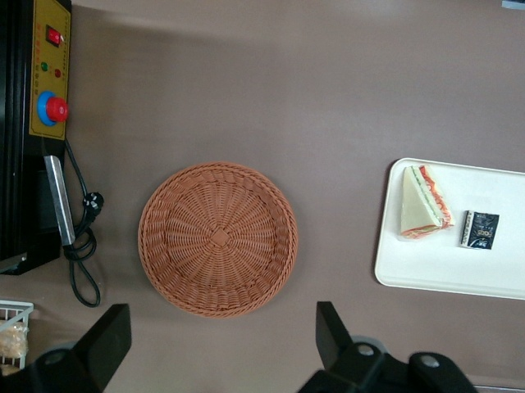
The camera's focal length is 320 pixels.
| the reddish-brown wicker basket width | 11.4 inches |
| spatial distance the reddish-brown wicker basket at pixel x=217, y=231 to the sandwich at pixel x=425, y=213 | 15.3 inches |
